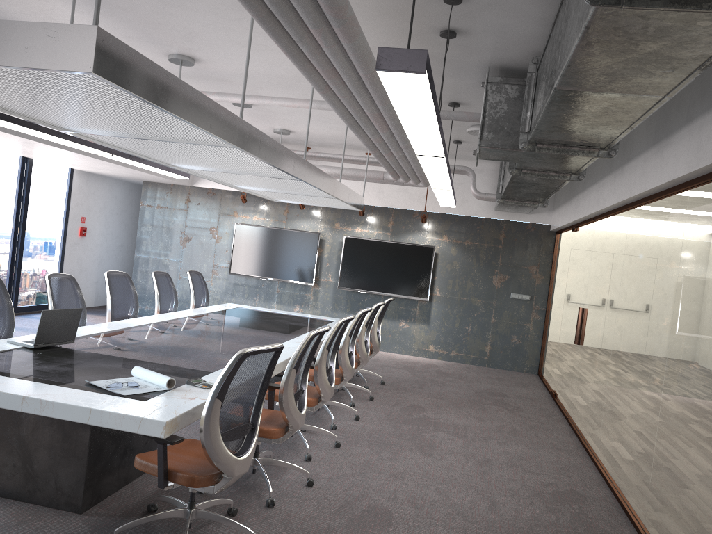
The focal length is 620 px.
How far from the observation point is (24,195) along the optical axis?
32.6 feet

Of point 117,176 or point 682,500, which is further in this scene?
point 117,176

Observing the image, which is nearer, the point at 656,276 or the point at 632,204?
the point at 656,276

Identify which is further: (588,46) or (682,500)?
(682,500)

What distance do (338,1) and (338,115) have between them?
2.28 metres

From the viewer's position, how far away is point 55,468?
358 centimetres

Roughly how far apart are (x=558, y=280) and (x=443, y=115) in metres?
4.48

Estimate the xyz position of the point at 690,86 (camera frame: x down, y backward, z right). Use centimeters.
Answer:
(-118, -403, 219)

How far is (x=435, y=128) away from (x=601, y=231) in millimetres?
4075

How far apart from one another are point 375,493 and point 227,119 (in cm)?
277

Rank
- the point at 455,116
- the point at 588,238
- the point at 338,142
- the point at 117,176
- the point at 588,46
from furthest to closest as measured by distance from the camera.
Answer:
1. the point at 117,176
2. the point at 338,142
3. the point at 588,238
4. the point at 455,116
5. the point at 588,46

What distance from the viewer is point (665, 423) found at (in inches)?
161

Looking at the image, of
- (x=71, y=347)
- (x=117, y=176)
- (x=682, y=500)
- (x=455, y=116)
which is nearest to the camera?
(x=682, y=500)

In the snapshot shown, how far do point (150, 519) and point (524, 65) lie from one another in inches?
165

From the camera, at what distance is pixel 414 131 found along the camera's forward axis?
12.0 ft

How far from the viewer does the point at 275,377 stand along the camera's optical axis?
740cm

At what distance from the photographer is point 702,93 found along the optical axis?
3790 millimetres

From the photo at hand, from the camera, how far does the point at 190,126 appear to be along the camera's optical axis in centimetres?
365

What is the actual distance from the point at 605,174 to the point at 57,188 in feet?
29.1

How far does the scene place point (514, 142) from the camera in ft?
16.5

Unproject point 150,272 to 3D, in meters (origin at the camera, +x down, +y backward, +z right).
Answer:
(0.10, -11.68, -3.89)

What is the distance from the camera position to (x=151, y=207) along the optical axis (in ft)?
38.3

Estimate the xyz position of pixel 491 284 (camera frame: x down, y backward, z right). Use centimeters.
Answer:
(30, -1055, 233)
